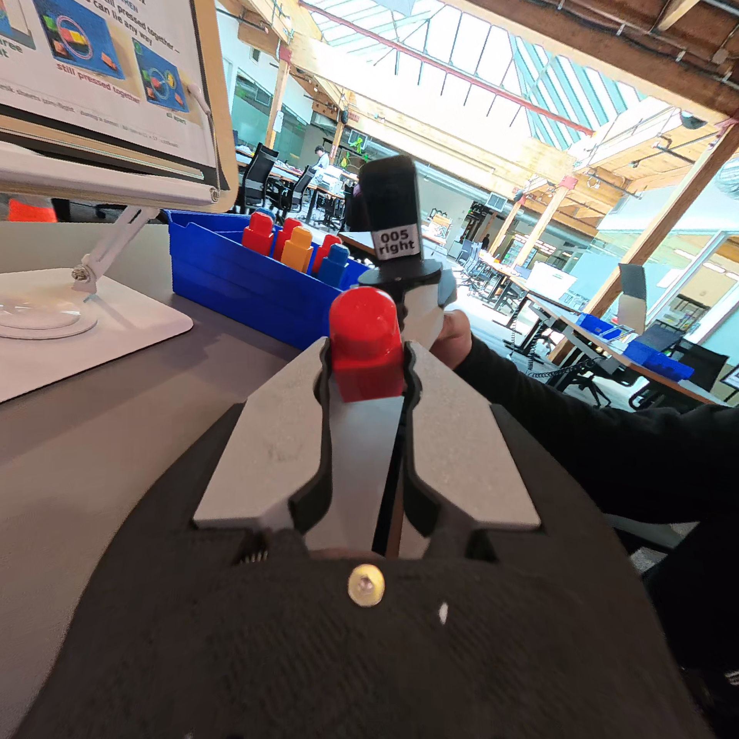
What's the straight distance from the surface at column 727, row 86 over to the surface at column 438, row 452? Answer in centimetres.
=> approx 522.0 centimetres
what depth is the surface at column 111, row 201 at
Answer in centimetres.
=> 22.8 centimetres or so.
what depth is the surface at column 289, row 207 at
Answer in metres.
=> Its depth is about 4.307 metres.
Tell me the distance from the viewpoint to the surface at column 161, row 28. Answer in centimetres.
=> I'd say 25.0 centimetres.
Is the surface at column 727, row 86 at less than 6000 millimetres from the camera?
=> yes
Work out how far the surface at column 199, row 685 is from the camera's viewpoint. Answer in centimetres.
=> I'd say 4.0 centimetres.
